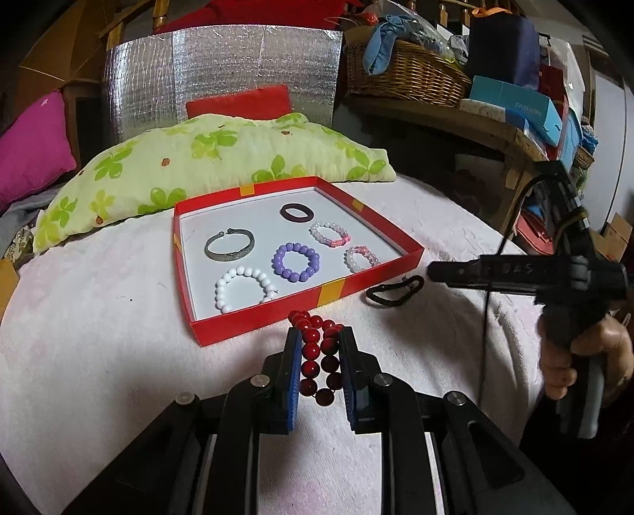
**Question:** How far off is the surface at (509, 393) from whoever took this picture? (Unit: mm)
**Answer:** 160 mm

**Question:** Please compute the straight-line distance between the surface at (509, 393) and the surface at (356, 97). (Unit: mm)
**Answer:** 1060 mm

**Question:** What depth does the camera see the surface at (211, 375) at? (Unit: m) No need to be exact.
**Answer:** 0.17 m

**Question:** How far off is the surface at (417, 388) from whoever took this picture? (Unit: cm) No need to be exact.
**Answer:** 17 cm

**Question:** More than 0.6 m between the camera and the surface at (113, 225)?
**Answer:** No

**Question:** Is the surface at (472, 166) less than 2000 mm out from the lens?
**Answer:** Yes

